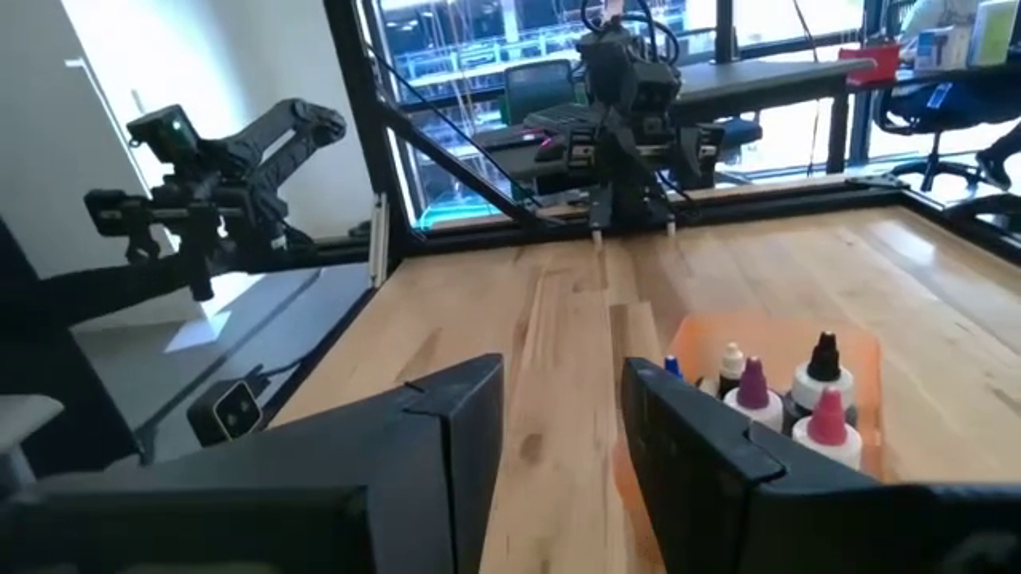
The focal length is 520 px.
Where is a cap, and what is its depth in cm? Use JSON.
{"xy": [827, 431], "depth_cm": 21.4}
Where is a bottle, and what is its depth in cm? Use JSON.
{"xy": [750, 399], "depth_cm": 24.2}
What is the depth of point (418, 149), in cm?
74.2
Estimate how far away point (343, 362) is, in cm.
54.0
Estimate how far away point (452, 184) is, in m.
0.839
